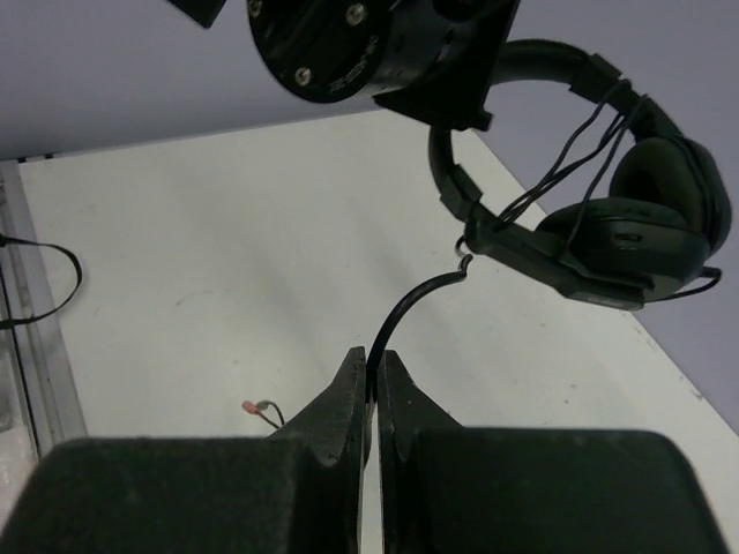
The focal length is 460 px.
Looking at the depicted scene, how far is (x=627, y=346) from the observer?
2.092 feet

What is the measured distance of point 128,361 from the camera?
1.504ft

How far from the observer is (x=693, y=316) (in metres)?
0.604

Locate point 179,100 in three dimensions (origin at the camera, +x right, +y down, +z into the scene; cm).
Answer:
(-28.0, -25.6, 64.4)

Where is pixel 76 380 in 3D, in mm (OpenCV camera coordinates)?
(-290, 97, 437)

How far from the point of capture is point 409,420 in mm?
82

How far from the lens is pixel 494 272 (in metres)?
0.652

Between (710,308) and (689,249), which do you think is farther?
(710,308)

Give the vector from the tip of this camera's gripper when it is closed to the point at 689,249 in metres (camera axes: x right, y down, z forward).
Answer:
(0.174, -0.040, 0.097)

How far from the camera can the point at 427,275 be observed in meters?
0.618

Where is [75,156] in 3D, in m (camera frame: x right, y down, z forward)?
(-0.388, -0.160, 0.581)

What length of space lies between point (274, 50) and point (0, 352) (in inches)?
17.71

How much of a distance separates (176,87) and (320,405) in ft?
2.175

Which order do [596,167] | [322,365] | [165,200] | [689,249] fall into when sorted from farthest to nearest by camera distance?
[596,167] > [165,200] > [322,365] > [689,249]

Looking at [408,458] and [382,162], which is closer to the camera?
[408,458]

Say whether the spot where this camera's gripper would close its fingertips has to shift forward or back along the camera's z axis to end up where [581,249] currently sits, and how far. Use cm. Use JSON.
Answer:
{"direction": "forward", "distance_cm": 10.1}

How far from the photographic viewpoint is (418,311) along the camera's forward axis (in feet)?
1.912

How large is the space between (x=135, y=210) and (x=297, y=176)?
8.65 inches

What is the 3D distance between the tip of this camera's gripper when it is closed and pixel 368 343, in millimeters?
393

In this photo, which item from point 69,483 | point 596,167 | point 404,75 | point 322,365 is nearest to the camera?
point 69,483

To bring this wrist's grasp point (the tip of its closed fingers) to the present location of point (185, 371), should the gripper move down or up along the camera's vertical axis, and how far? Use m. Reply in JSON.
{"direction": "down", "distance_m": 0.071}

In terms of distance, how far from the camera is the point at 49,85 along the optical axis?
545 mm

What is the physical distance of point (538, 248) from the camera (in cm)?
25.4

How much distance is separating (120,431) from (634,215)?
0.455 m

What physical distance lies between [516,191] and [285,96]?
41.2cm

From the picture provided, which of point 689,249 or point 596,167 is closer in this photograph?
point 689,249

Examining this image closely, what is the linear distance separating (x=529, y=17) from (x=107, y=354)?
2.374 feet
